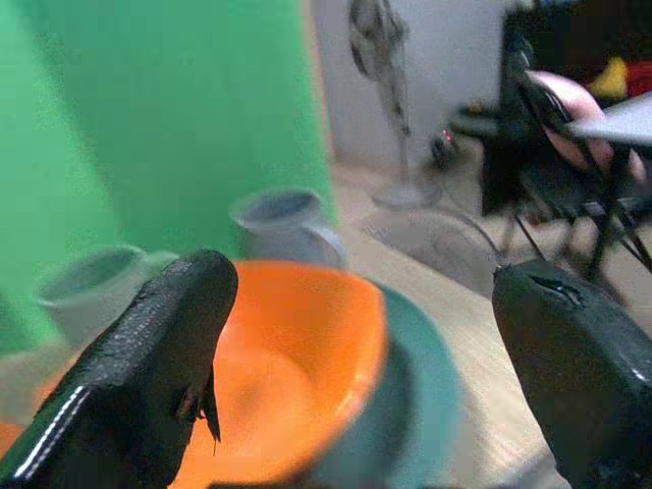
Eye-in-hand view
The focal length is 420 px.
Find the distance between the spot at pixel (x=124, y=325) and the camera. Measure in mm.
Maybe 65 mm.
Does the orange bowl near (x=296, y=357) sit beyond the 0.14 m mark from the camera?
yes
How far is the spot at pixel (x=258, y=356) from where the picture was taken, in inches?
That's 12.2 in.
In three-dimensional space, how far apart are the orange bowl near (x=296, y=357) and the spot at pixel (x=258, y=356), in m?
~0.031 m
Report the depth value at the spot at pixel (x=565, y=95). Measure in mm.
The spot at pixel (x=565, y=95) sits about 994 mm away.
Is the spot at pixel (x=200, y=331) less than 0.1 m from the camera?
yes
